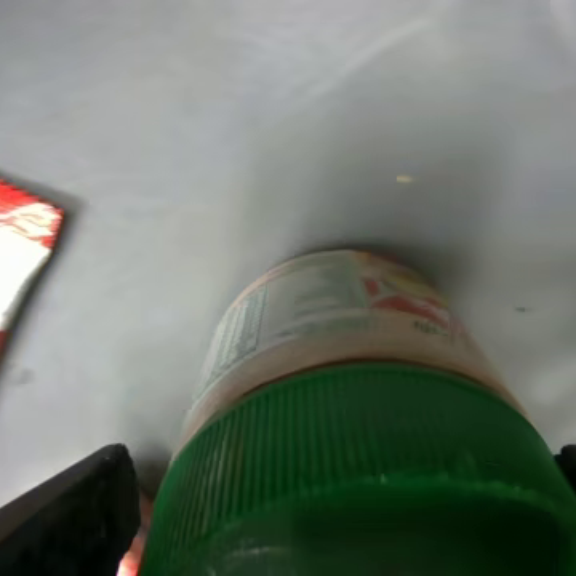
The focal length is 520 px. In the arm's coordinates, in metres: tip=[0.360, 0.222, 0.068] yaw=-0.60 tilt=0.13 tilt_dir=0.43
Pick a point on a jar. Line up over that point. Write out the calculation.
Jar: pixel (312, 320)
Where the gripper would land: (332, 347)
Error right in the picture ~ -0.005 m
Error up in the picture ~ 0.027 m
Picture right, in the arm's axes = (cos(yaw), sin(yaw)) = (cos(-0.60), sin(-0.60)) = (0.825, -0.565)
Picture up, in the arm's axes = (-sin(yaw), cos(yaw)) = (0.565, 0.825)
Move = error right * picture right + error up * picture up = -0.005 * (0.825, -0.565) + 0.027 * (0.565, 0.825) = (0.011, 0.025) m
Goal = tip + move = (0.360, 0.222) + (0.011, 0.025) = (0.371, 0.247) m
Length of the move = sqrt(0.011**2 + 0.025**2) = 0.027 m
Lined up already (within 0.02 m)? 0.027 >= 0.02, so no
